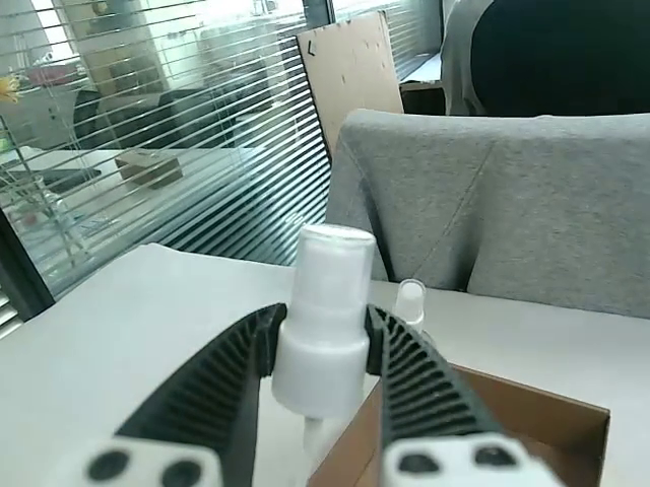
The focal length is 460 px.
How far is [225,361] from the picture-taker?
0.341ft

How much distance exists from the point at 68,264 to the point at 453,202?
0.590 meters

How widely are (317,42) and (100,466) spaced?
3.554 ft

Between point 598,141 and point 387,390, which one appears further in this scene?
point 598,141

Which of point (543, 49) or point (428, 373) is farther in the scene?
point (543, 49)

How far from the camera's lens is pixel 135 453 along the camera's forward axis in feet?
0.239

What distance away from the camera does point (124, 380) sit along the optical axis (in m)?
0.481

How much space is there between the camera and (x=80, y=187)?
2.482 feet

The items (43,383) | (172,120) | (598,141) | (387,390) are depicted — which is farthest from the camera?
(172,120)

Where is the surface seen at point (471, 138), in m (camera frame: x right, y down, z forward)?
(0.122, -0.093, 0.402)

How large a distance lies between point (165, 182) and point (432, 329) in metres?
0.641

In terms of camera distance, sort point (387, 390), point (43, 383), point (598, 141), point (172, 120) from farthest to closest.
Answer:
point (172, 120), point (43, 383), point (598, 141), point (387, 390)

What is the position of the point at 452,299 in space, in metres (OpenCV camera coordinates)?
(0.133, 0.062, 0.508)

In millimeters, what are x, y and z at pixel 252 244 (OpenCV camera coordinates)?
(-198, 0, 1128)

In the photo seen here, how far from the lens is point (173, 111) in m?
0.896

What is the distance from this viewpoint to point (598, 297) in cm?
44.6

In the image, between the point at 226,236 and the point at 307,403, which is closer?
the point at 307,403

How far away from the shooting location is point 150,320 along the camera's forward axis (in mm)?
568

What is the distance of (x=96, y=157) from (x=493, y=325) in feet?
2.232

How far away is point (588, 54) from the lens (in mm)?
635

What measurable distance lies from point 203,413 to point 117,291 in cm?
62.0

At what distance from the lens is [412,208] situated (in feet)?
1.556

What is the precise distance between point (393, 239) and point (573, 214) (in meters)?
0.182
